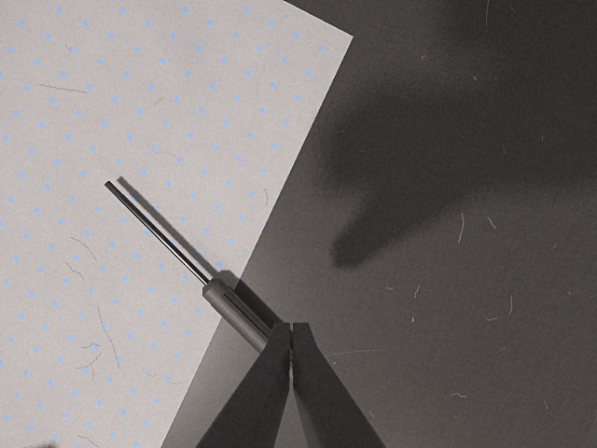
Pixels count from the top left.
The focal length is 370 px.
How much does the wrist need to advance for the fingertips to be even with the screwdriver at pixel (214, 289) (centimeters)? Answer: About 5.0 cm.
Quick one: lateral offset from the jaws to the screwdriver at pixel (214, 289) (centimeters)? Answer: Left: 4.1 cm.
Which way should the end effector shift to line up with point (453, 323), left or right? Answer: Right.
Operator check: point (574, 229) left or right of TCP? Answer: Right.
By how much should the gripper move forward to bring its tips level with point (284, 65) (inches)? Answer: About 2.5 in.
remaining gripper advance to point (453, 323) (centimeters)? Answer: About 6.8 cm.
